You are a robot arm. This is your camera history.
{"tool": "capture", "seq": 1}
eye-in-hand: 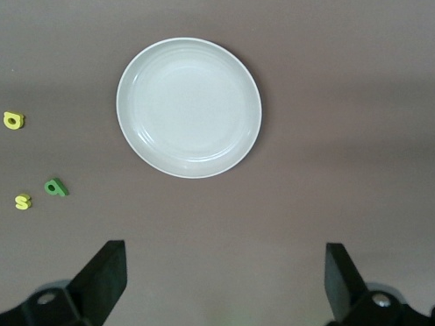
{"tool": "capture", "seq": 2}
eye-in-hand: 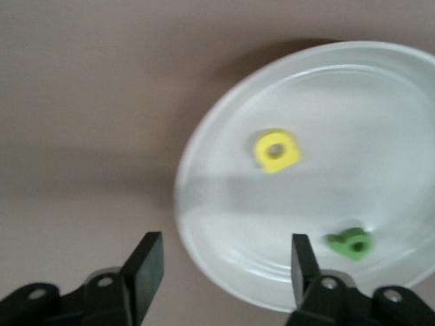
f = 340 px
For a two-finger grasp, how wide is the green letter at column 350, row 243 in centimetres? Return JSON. {"answer_cm": 3.0}
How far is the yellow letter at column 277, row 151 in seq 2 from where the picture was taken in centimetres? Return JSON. {"answer_cm": 21.3}
